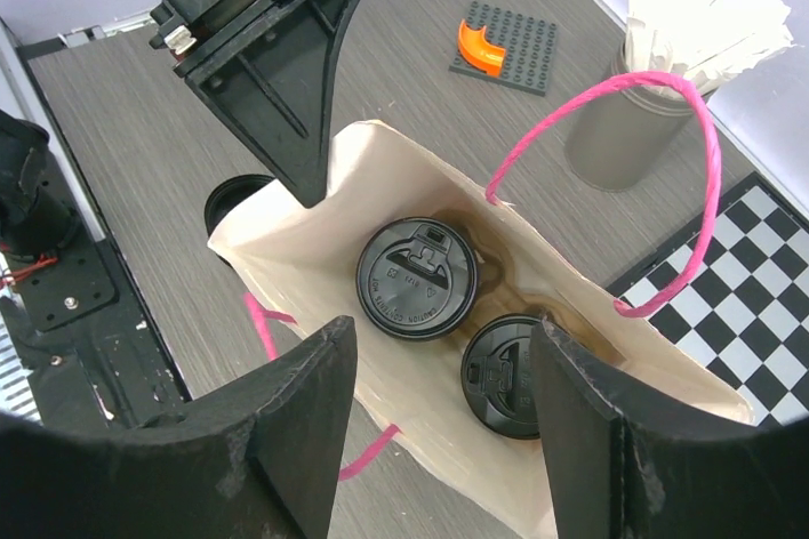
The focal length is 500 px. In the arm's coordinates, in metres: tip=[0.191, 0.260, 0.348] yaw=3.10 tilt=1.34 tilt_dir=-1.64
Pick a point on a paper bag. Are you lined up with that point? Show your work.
Paper bag: pixel (291, 247)
Where the gripper would land if lowered vertically: (396, 453)
Error right in the image: about -0.073 m
Error up in the image: about 0.088 m
Image right, in the arm's axes = (cos(yaw), sin(yaw)) = (cos(3.10), sin(3.10)) = (-0.999, 0.042)
Image up, in the arm's axes = (-sin(yaw), cos(yaw)) = (-0.042, -0.999)
Move = error right * image right + error up * image up = -0.073 * (-0.999, 0.042) + 0.088 * (-0.042, -0.999) = (0.069, -0.091) m
New position = tip + move = (0.191, 0.260) + (0.069, -0.091) = (0.260, 0.169) m
Length of the move = sqrt(0.069^2 + (-0.091)^2) = 0.114 m
Lined up (within 0.02 m)? 0.114 >= 0.02, so no
